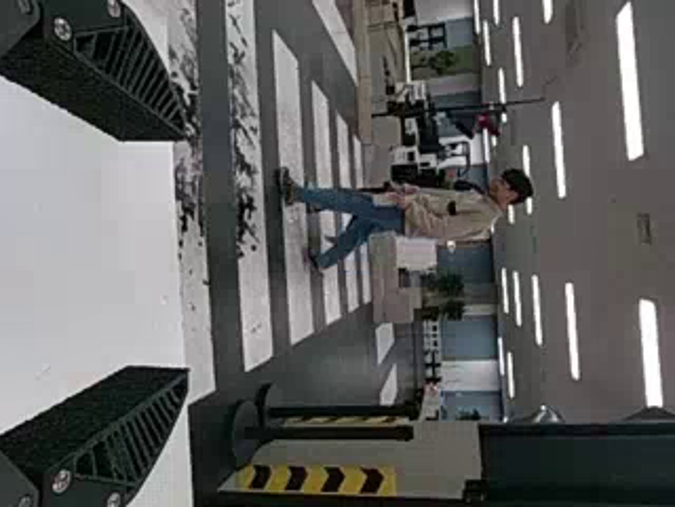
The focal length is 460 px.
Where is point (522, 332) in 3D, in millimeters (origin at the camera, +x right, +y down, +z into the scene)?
(4070, 1747, 9954)

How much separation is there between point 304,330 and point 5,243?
3.198 metres

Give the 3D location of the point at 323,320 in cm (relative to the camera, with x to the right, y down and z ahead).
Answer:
(-11.7, 58.2, 402.5)

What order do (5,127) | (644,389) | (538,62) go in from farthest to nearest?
1. (538,62)
2. (644,389)
3. (5,127)

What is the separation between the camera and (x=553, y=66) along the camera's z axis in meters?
6.117

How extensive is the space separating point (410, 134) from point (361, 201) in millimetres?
5812

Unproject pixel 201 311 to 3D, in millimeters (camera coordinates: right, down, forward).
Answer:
(-617, 264, 2106)

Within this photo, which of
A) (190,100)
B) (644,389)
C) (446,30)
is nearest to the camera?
(190,100)

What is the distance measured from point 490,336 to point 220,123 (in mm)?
13182

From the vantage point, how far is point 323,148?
174.10 inches

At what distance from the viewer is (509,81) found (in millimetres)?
9328

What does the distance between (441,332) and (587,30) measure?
1083.9 centimetres

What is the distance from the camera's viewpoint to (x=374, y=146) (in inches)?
275.57

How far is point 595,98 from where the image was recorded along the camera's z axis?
15.203 ft

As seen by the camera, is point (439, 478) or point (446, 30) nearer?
point (439, 478)

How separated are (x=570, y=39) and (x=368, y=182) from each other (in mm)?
3150

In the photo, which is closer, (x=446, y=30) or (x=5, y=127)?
(x=5, y=127)

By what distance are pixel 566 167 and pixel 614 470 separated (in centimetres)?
533.1

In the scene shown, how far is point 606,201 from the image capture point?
14.622ft

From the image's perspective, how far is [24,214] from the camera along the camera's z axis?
1.332 feet

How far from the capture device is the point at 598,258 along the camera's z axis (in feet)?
15.912

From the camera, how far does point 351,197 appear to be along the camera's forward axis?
12.273 ft

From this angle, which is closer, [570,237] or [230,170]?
[230,170]
